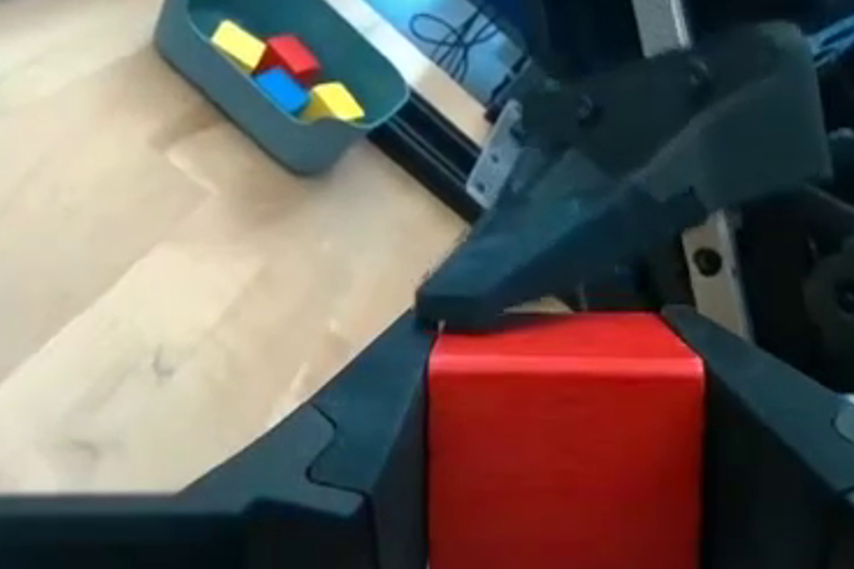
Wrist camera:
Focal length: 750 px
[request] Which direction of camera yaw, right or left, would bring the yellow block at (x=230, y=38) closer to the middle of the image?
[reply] left
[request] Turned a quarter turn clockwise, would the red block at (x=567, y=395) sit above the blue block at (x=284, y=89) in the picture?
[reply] no
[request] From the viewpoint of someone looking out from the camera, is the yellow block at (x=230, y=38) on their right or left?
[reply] left
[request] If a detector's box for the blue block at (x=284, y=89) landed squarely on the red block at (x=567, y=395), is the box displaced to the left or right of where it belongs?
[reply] right
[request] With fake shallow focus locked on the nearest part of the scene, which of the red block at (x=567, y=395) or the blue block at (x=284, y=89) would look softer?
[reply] the blue block
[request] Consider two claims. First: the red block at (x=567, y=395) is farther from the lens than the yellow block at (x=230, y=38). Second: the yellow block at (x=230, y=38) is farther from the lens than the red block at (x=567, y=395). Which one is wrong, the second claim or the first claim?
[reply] the first claim
